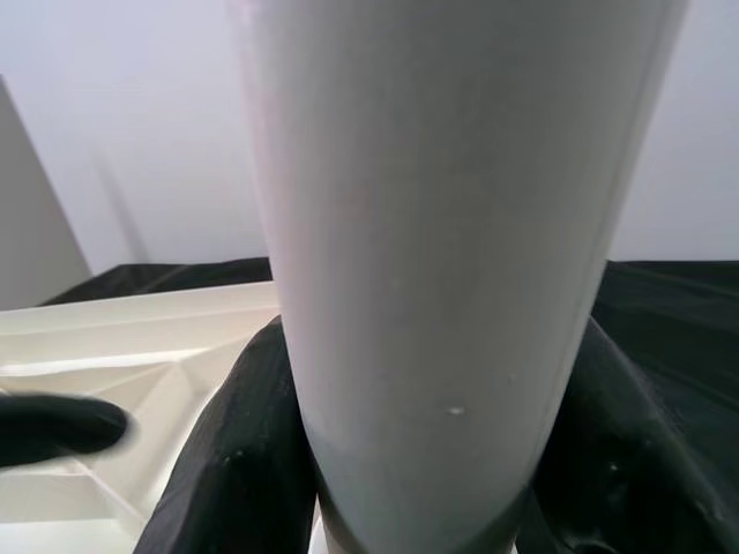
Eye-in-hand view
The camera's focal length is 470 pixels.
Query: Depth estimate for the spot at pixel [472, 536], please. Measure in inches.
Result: 2.4 in
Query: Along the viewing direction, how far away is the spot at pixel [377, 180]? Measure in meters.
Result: 0.047 m
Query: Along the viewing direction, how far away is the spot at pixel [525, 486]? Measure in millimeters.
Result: 62 mm
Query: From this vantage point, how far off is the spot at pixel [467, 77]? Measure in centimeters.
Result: 4.2 cm
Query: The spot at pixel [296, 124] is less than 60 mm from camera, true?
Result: yes
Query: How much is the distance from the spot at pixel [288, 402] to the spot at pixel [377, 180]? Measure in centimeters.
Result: 3.1 cm
